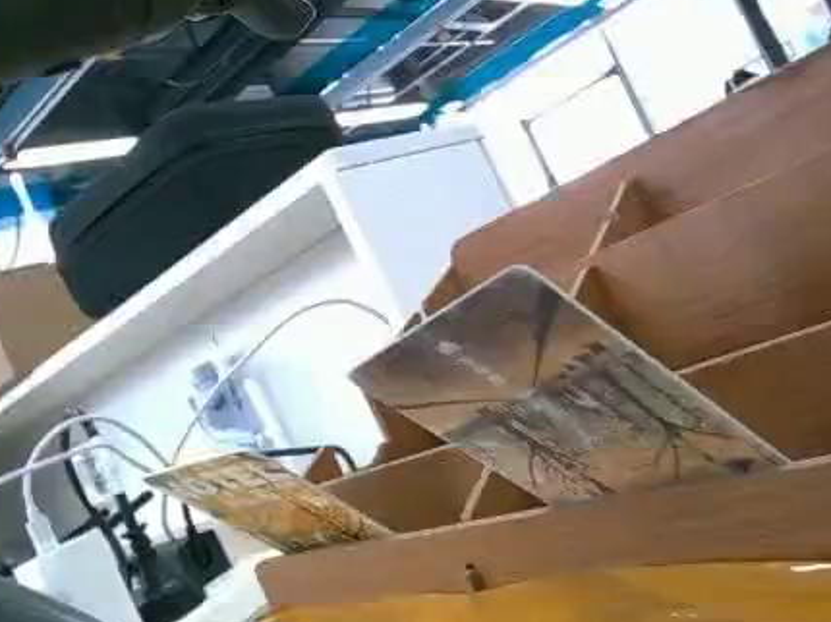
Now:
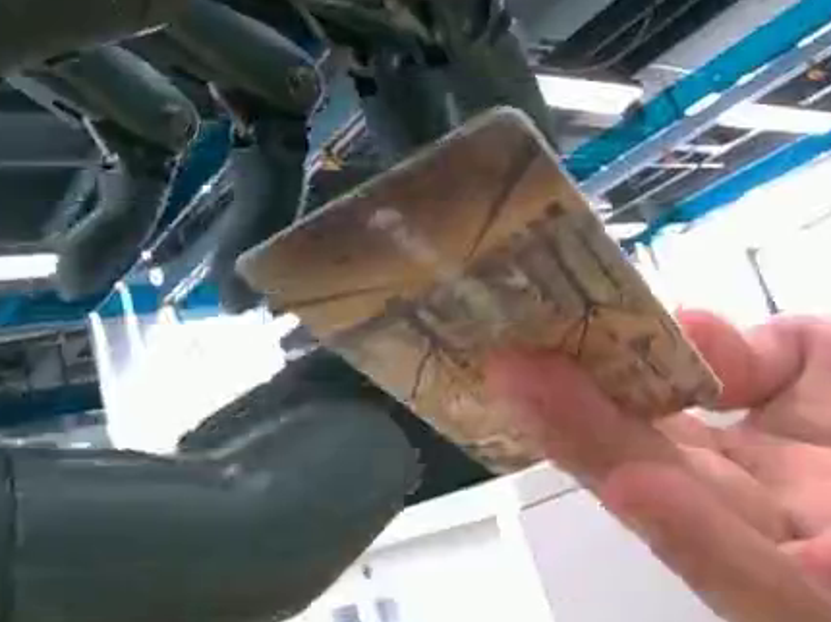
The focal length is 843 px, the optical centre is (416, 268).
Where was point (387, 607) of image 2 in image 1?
[239, 361]
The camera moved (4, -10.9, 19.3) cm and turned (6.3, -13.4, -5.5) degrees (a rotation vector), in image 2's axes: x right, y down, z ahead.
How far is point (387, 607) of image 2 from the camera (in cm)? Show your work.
Match in image 1: (239, 361)
Lens distortion: small
With the camera's turn undone = (239, 361) rotated by (-6.3, 13.4, 5.5) degrees = (425, 445)
Shift in y = 445 - 607 = -162 px
Pixels from centre = 445 - 268 = 177 px
Depth = (focal length · move down - pixels from centre · move ahead) / shift = (843 · (-10.9) - 177 · 19.3) / (-162) = (-9188.7 - 3416.1) / (-162) = -12604.8 / (-162) = 77.8 cm
